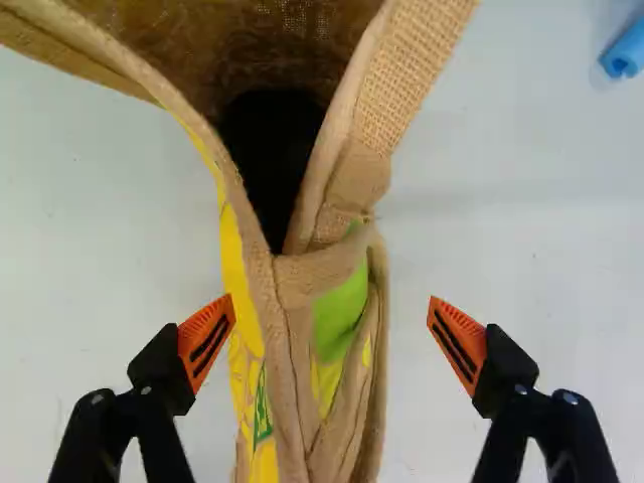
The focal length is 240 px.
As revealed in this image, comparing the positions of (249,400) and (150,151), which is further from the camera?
(150,151)

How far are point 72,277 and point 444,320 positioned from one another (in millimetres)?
506

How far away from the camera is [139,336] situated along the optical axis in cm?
37.5

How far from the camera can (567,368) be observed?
0.437 meters

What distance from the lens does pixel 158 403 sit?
99 mm

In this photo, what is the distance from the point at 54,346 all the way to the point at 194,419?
24.9cm

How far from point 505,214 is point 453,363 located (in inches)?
13.86

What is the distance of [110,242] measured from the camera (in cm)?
35.5

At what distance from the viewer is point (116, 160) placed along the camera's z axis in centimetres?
34.2

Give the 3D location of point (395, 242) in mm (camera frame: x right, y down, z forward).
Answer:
(107, -13, 385)

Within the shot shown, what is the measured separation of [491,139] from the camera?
374mm

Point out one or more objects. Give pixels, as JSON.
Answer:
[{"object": "yellow-and-tan bag", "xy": [292, 288]}]

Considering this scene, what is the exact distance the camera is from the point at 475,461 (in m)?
0.450

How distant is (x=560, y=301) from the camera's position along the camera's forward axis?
41.8 cm

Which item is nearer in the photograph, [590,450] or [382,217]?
[590,450]

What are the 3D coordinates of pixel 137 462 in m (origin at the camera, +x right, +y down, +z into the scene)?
(-0.333, 0.370, 0.402)

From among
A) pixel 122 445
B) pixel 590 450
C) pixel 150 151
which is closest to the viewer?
pixel 590 450

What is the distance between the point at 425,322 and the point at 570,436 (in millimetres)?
334
